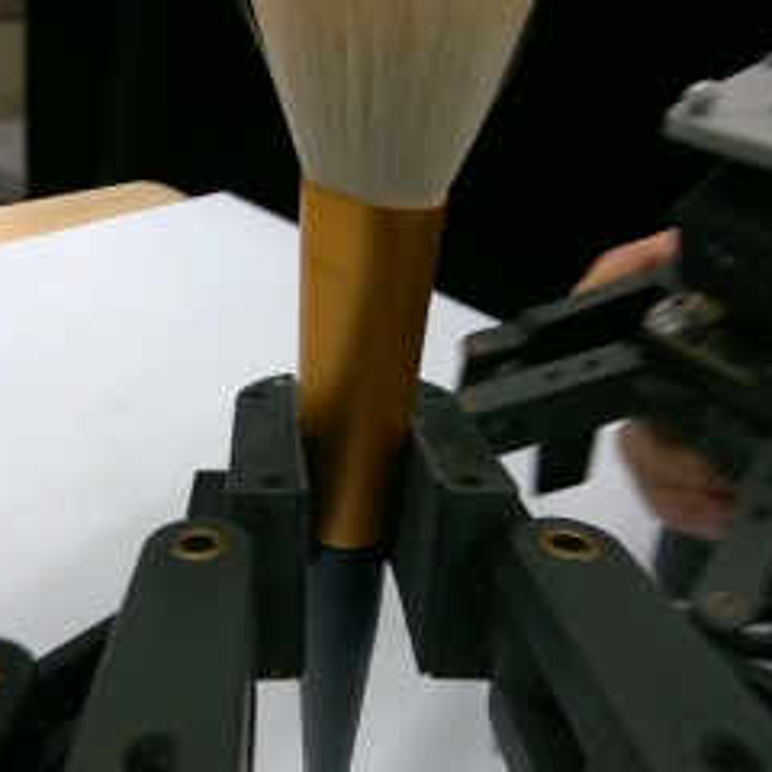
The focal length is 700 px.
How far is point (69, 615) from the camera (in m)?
0.31
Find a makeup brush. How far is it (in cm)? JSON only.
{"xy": [413, 104], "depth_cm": 6.8}
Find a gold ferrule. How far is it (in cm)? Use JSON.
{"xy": [371, 246], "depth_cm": 7.7}
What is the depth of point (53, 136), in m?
1.40
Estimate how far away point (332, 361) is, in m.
0.09
